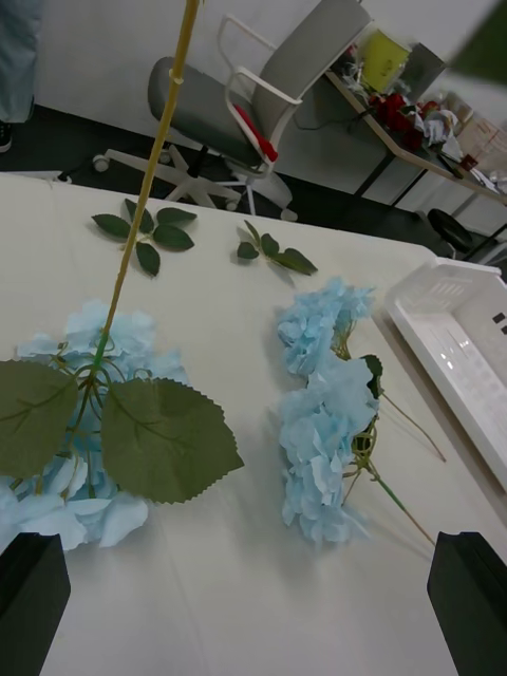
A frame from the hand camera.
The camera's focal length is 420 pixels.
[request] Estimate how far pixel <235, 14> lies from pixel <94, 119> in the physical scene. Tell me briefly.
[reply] approx 0.76 m
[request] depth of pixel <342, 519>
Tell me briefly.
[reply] Roughly 0.36 m.
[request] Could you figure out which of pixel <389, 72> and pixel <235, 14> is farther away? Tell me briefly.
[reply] That's pixel <389, 72>.
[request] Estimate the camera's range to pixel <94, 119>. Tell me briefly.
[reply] Its depth is about 1.88 m.
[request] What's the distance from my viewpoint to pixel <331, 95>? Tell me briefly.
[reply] Around 2.28 m.
